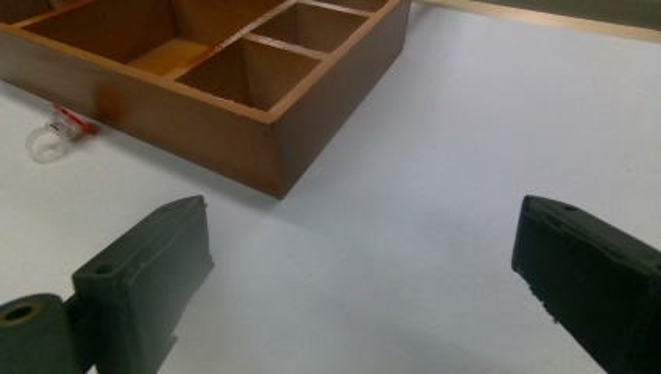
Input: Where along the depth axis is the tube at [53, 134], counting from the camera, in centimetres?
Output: The tube at [53, 134] sits about 21.5 cm away.
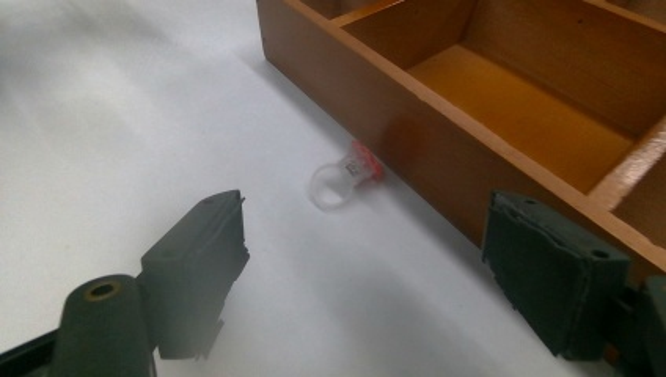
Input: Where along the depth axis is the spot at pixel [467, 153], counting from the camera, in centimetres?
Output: The spot at pixel [467, 153] sits about 12.5 cm away.
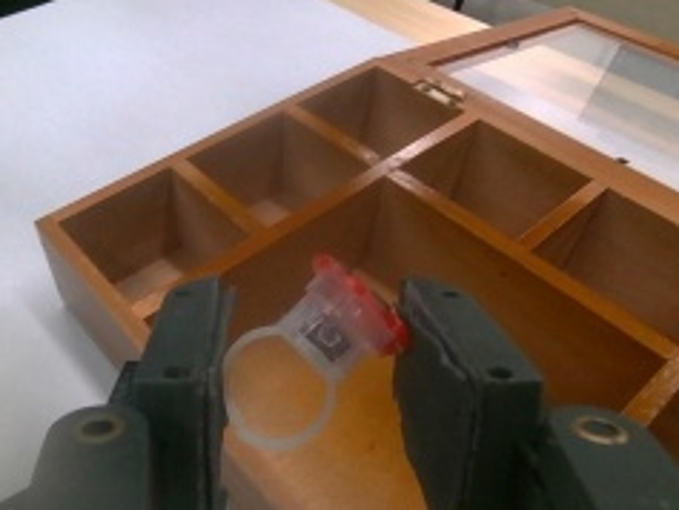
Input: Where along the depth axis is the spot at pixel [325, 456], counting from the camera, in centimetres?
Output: The spot at pixel [325, 456] sits about 22.3 cm away.
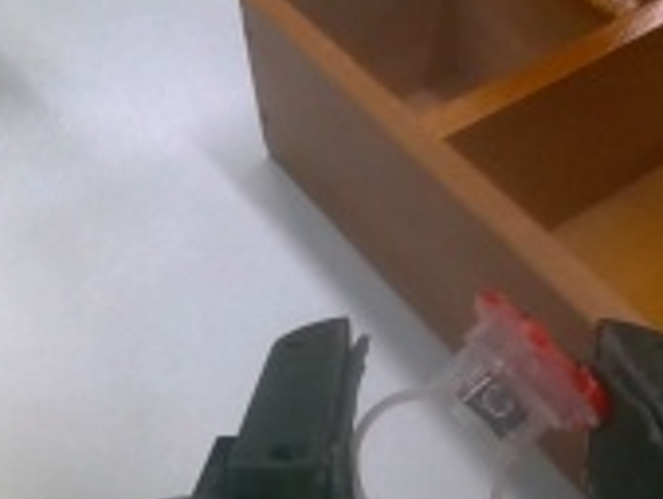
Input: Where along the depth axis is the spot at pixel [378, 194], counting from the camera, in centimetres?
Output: The spot at pixel [378, 194] sits about 18.4 cm away.
